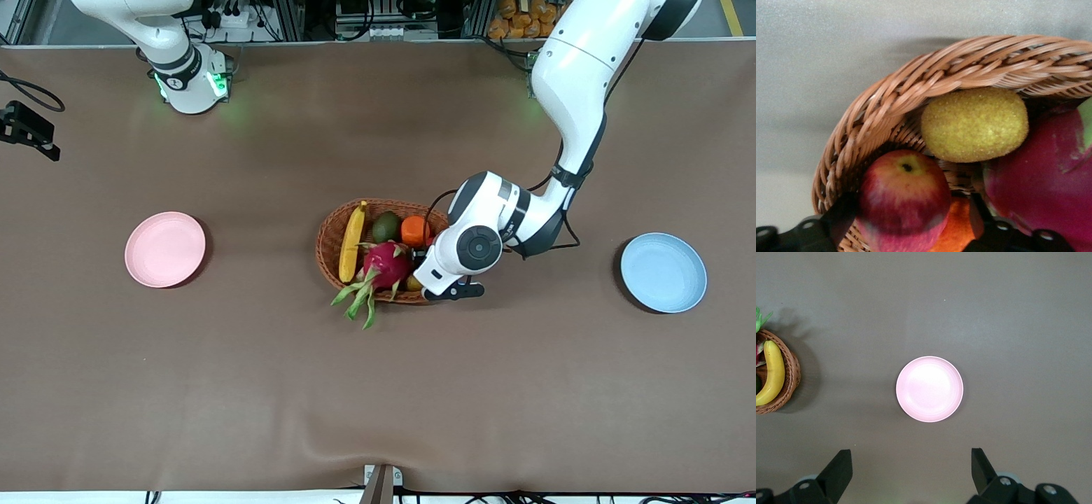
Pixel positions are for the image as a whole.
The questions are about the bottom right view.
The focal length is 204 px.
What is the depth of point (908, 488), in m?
0.663
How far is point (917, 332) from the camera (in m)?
0.597
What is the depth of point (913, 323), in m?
0.594
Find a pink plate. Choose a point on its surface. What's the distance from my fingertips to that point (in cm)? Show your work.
Where the fingertips would meet: at (911, 452), depth ≈ 16.4 cm
Pink plate: at (930, 389), depth ≈ 61.2 cm
Ahead = object depth - fingertip depth = 61.2 - 16.4 = 44.8 cm
Right of the fingertips ≈ 2.7 cm
Down from the fingertips ≈ -2.8 cm
Distance = sqrt(ahead^2 + right^2 + down^2) = sqrt(44.8^2 + 2.7^2 + (-2.8)^2) = 45.0 cm
